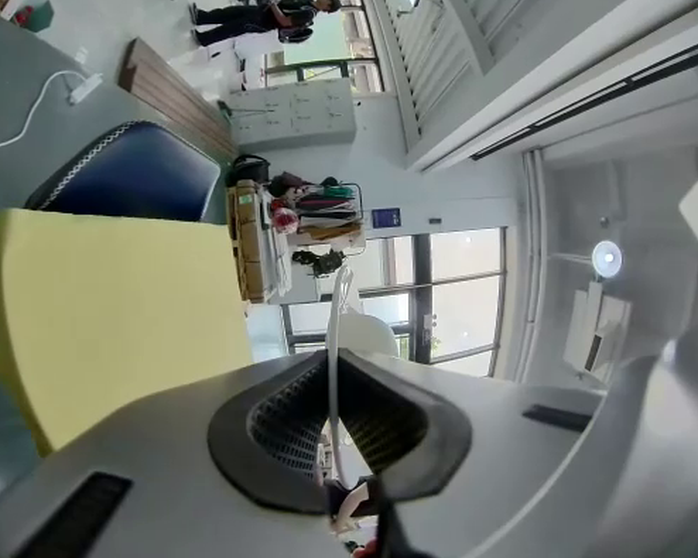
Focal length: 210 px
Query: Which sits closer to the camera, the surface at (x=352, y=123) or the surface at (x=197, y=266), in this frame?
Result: surface at (x=197, y=266)
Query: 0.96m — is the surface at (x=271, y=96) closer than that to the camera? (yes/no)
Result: No.
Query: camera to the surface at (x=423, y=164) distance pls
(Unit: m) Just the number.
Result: 2.8
